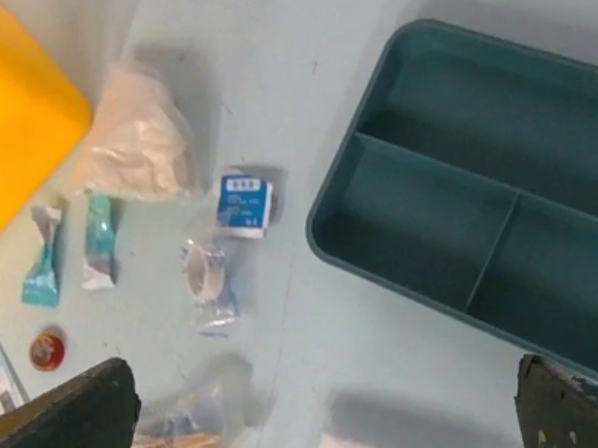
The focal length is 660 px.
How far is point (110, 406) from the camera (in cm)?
13.0
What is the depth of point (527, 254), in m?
0.37
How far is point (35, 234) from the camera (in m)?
0.49
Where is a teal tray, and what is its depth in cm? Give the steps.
Position in the image: (542, 186)
Edges: (480, 328), (594, 67)
Size in the image = √((594 − 480)² + (328 − 67)²) = 285 px
Real size ≈ 15.5 cm
Distance = focal length × real size ÷ size in the image = 660 × 15.5 ÷ 285 = 35.9 cm
